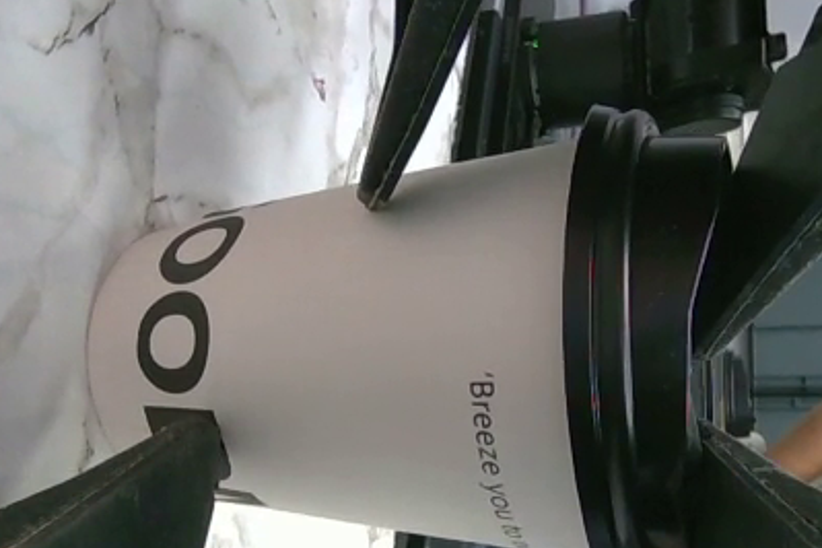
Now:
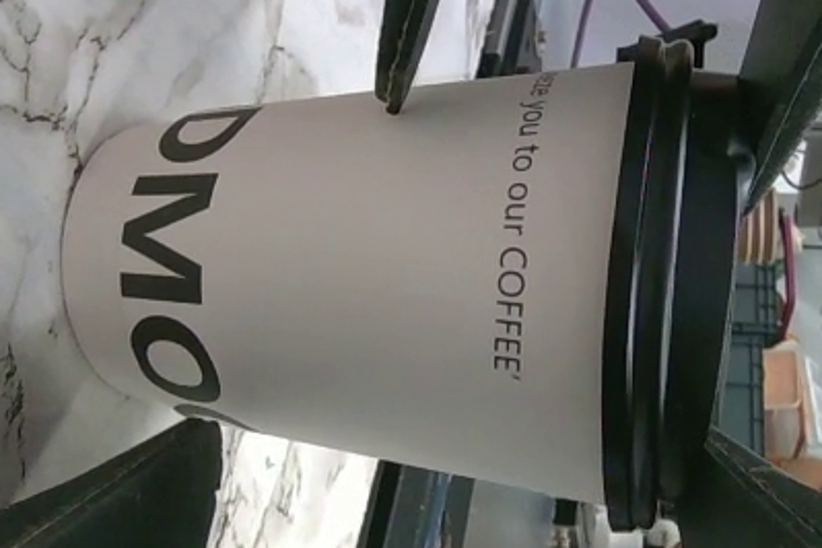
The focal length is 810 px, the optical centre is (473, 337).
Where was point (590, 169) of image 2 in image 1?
moved
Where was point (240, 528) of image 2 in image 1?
out of view
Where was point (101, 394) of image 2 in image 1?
out of view
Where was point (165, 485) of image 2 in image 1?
on the gripper
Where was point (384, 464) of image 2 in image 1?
out of view
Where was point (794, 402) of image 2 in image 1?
out of view
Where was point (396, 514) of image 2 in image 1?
out of view
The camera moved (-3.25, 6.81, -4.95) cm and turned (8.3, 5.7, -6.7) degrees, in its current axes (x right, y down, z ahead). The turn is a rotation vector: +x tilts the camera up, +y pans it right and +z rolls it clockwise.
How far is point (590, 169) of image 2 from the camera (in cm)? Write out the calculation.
In image 1: it moved, so can't triangulate
Estimated depth ≈ 11.8 cm
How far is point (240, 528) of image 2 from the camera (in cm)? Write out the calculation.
In image 1: out of view, so can't triangulate
Estimated depth ≈ 22.2 cm
